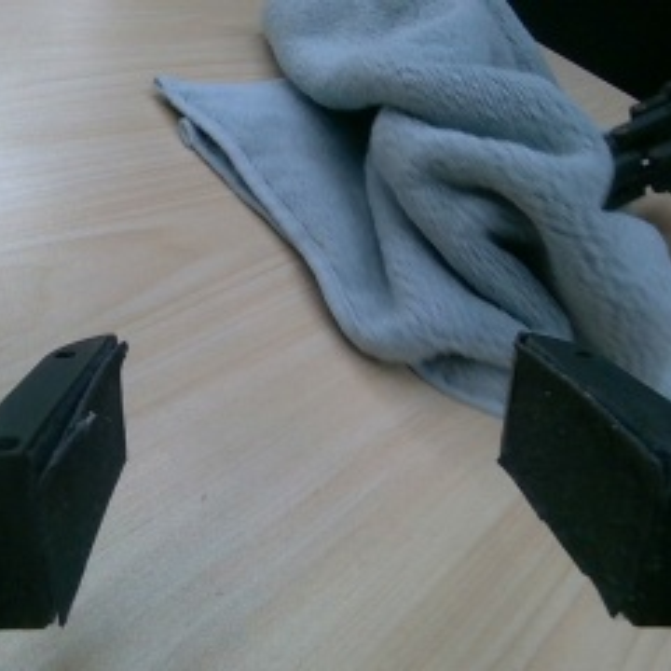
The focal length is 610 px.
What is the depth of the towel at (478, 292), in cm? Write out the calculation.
True size ~ 9.1 cm
Opposite edges: (387, 361), (604, 198)
Size in pixels = sqrt((604 - 387)**2 + (361 - 198)**2) = 271 px
Distance = focal length * true size / size in pixels = 610 * 9.1 / 271 = 20.5 cm
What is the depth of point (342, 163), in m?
0.29
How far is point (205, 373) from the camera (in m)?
0.19
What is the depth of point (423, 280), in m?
0.22
